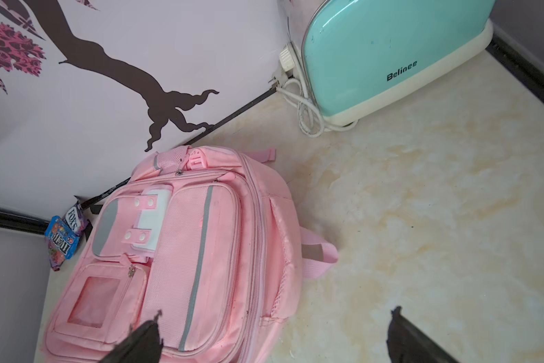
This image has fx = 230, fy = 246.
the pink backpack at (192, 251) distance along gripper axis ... 9 inches
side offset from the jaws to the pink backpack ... left 5 inches
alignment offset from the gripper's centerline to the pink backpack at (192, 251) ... left 5 inches; down 5 inches
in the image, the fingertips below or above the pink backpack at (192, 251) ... below
